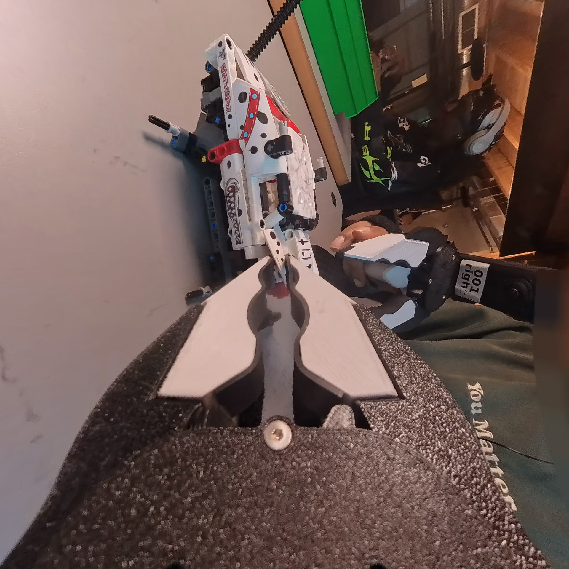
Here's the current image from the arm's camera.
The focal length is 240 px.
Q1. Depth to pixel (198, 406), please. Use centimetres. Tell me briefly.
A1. It's 6.2 cm away.

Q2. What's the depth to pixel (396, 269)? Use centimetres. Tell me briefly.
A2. Its depth is about 25.3 cm.

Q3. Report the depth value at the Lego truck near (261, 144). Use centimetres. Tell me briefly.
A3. About 13.7 cm from the camera.

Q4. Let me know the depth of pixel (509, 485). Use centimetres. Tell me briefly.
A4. It's roughly 24.7 cm from the lens.

